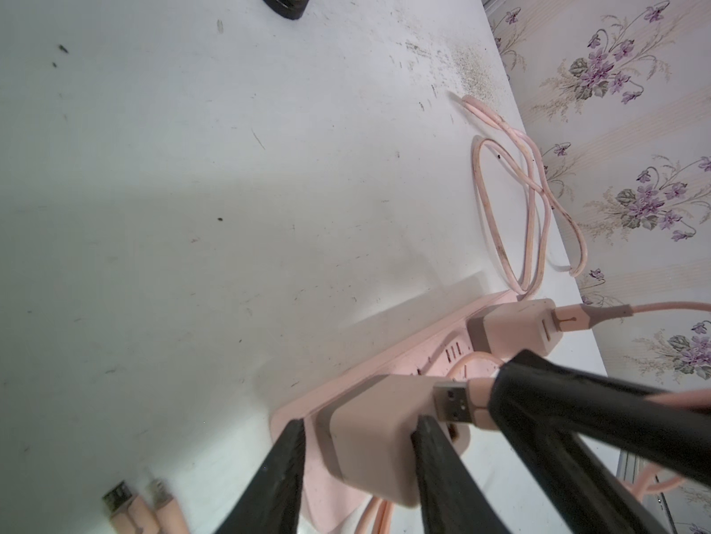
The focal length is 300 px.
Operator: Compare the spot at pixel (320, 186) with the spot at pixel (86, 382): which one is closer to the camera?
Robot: The nearer one is the spot at pixel (86, 382).
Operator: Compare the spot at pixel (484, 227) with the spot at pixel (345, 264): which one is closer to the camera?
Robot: The nearer one is the spot at pixel (345, 264).
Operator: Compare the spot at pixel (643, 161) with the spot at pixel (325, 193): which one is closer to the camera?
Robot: The nearer one is the spot at pixel (325, 193).
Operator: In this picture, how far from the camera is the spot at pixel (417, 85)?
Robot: That's 29.1 cm.
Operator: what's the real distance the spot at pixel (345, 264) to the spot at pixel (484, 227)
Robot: Roughly 19.7 cm.
